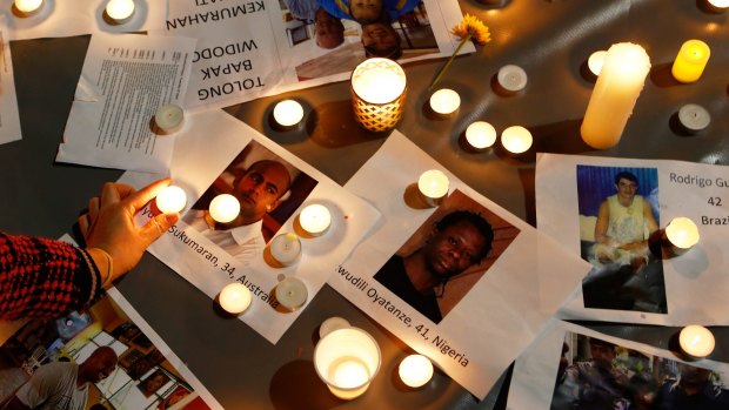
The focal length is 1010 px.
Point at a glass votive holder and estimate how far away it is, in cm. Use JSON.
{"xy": [347, 361], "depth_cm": 105.1}
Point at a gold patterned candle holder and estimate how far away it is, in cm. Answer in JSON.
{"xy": [378, 94], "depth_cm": 115.6}
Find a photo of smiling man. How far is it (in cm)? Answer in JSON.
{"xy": [255, 201], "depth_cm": 113.6}
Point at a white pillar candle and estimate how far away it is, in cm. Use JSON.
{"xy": [615, 94], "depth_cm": 107.8}
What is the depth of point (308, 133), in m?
1.178
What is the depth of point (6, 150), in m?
1.180
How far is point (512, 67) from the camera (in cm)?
119.1
